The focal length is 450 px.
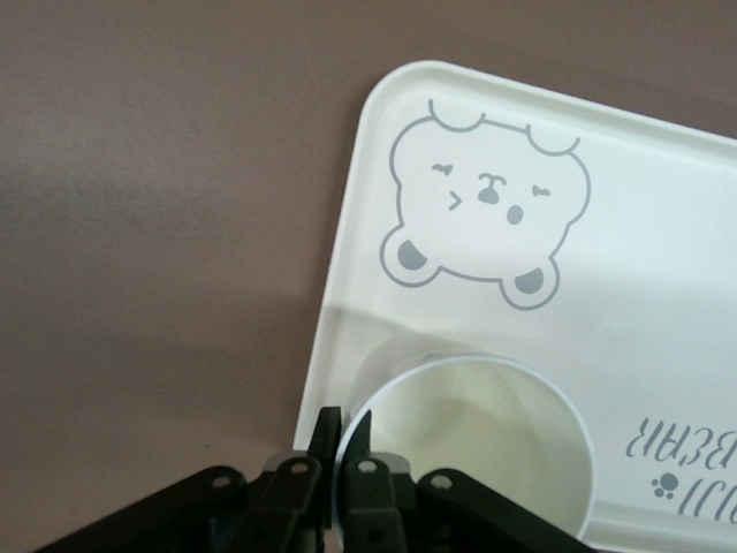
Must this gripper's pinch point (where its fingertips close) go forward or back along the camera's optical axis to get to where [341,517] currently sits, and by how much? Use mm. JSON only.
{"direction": "back", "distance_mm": 48}

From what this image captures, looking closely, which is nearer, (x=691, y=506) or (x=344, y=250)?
(x=344, y=250)

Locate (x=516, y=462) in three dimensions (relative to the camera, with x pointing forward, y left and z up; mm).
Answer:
(187, -61, -76)

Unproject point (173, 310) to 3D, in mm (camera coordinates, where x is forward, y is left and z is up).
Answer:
(217, 97, -14)

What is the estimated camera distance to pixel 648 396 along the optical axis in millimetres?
243

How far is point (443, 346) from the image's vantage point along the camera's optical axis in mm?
220

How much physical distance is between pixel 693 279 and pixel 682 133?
3.02 inches

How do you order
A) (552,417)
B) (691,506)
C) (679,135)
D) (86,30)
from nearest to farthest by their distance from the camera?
1. (552,417)
2. (86,30)
3. (679,135)
4. (691,506)

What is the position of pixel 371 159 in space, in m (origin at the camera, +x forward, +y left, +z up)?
(0.212, 0.000, 0.058)

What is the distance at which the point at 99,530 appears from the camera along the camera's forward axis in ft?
0.305

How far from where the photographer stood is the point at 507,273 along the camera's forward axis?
225mm

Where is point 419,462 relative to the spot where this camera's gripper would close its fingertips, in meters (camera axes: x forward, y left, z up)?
(0.053, -0.034, -0.026)

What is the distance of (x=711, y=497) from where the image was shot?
0.256 meters

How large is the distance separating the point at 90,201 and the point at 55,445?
12.2cm

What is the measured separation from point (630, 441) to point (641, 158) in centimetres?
15.3

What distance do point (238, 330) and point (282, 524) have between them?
0.469 feet

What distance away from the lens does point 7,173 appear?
0.671ft

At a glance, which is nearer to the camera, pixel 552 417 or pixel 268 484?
pixel 268 484

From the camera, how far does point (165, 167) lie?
21.0cm

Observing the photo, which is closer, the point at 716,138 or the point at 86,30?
the point at 86,30

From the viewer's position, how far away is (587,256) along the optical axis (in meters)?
0.229

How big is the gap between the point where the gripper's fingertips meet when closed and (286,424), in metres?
0.074

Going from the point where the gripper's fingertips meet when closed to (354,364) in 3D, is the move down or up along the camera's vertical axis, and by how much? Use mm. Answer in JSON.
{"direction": "up", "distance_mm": 21}

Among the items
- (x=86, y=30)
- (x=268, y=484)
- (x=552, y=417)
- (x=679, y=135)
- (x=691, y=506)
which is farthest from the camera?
(x=691, y=506)

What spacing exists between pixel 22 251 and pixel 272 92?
0.458 feet

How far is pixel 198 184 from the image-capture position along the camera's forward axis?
212 mm

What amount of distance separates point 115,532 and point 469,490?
0.078 m
